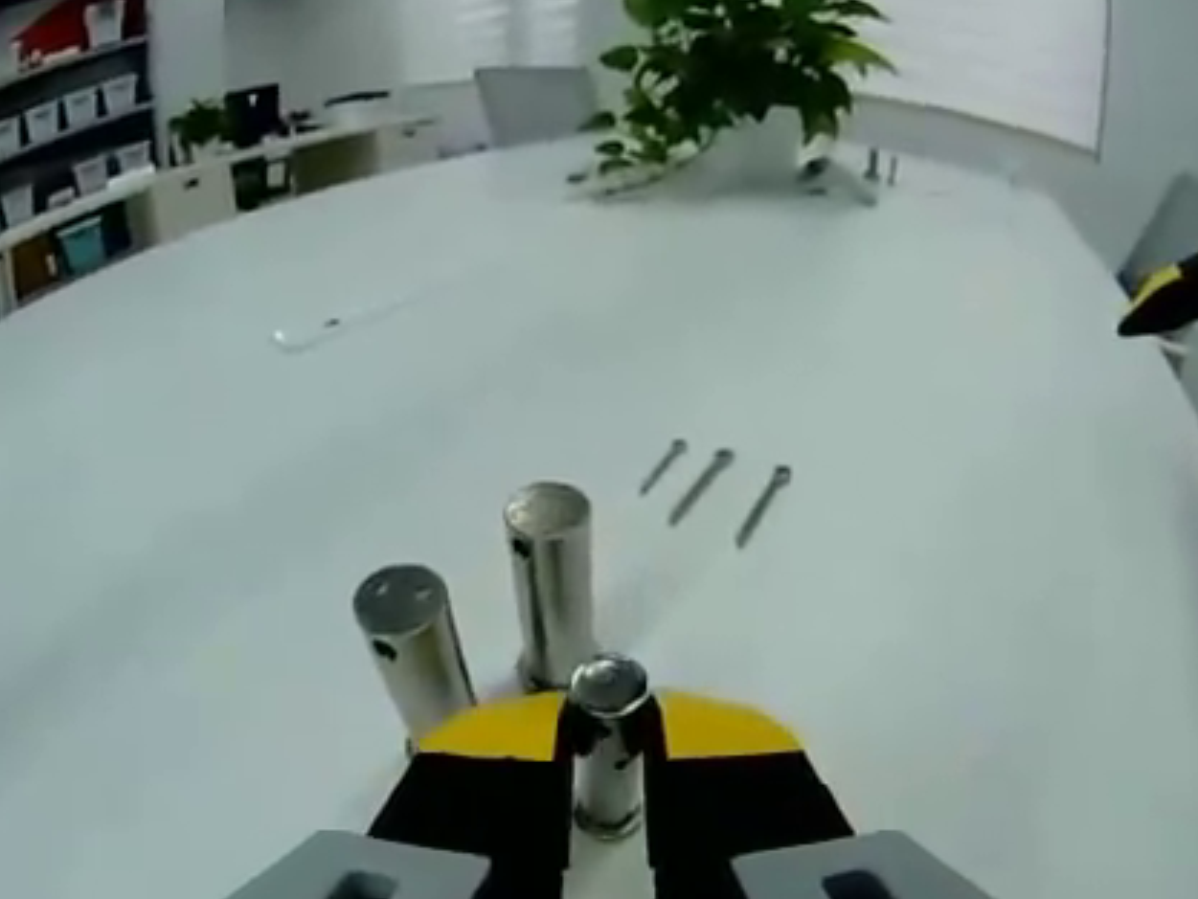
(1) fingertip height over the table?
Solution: The drop is 0.041 m.
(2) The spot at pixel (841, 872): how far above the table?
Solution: Its height is 0.082 m.
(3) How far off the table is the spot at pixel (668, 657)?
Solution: It's 0.000 m up.
